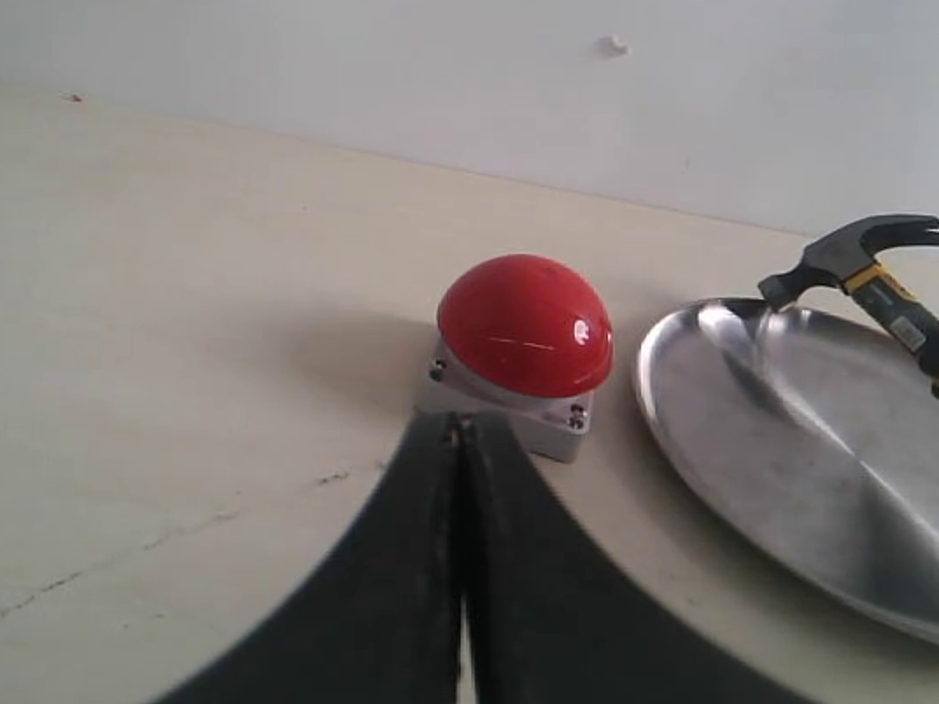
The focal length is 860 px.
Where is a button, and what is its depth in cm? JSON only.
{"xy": [522, 328], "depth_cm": 35.9}
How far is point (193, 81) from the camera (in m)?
0.645
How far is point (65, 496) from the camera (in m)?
0.337
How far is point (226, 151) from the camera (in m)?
0.631
